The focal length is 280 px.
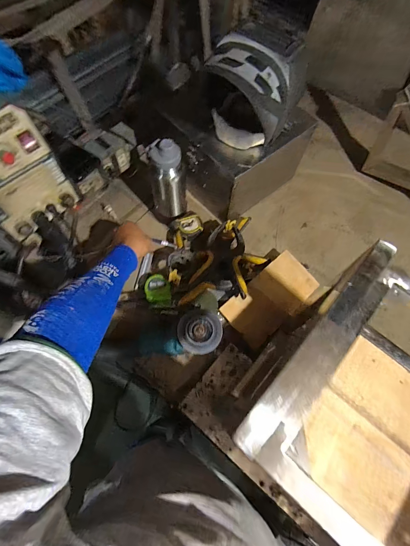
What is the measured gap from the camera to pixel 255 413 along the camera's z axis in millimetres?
276

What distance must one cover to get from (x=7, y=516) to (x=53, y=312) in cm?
21.9

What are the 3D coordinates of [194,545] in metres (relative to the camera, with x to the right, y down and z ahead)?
(-0.010, 0.265, 0.271)

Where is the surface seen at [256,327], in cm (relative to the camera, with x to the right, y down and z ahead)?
(12.8, 13.6, 69.6)

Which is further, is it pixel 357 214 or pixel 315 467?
pixel 357 214

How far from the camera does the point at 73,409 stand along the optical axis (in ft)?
0.94

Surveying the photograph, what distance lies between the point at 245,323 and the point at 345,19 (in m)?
1.63

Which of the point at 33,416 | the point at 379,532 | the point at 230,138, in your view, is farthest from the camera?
the point at 230,138

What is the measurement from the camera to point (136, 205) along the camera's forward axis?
2.792ft

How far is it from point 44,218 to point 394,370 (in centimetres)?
72.1

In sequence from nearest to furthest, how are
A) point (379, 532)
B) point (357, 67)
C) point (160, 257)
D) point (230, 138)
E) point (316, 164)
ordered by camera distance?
1. point (379, 532)
2. point (230, 138)
3. point (160, 257)
4. point (316, 164)
5. point (357, 67)

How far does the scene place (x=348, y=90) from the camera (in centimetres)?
154.7

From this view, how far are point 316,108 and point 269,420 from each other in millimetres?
1115

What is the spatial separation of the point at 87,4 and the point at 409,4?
129.1 cm

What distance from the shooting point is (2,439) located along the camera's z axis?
203 millimetres

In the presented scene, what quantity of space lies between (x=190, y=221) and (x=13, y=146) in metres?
0.43

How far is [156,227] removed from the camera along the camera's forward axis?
0.82 m

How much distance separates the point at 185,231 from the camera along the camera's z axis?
30.42 inches

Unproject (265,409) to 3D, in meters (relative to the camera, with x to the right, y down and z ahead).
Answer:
(0.061, 0.136, 0.278)

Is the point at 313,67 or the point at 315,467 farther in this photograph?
the point at 313,67

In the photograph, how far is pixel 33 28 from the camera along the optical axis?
0.77 m

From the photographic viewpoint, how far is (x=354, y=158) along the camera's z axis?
97.3 cm

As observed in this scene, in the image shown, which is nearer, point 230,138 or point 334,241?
point 230,138
